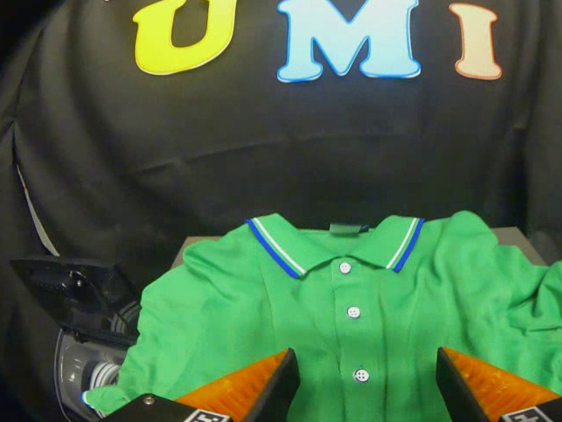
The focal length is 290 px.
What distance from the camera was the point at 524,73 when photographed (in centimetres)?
52.6

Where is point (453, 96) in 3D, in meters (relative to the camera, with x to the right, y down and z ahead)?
(0.426, -0.371, 0.605)

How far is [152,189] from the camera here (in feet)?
2.506

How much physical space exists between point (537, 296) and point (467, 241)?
0.286ft

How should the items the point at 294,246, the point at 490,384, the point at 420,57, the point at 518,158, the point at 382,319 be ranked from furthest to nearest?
1. the point at 518,158
2. the point at 420,57
3. the point at 294,246
4. the point at 382,319
5. the point at 490,384

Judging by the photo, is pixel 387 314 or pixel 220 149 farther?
pixel 220 149

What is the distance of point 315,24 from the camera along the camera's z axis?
0.562m

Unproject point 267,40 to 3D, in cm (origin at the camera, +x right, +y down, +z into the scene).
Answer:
(-7.8, -48.3, 59.8)

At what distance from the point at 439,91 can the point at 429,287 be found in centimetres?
66.3

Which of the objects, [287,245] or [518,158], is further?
[518,158]

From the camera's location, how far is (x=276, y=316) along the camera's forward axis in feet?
0.653

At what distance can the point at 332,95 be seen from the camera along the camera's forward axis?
2.140ft

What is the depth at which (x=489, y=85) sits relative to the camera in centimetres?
57.4

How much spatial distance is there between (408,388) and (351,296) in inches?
3.44

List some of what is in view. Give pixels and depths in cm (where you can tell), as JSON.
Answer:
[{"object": "green polo shirt", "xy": [348, 320], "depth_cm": 17.9}, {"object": "washing machine", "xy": [85, 327]}]

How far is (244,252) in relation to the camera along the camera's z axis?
262 mm

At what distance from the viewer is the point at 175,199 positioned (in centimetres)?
78.4

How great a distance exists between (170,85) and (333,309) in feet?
2.392
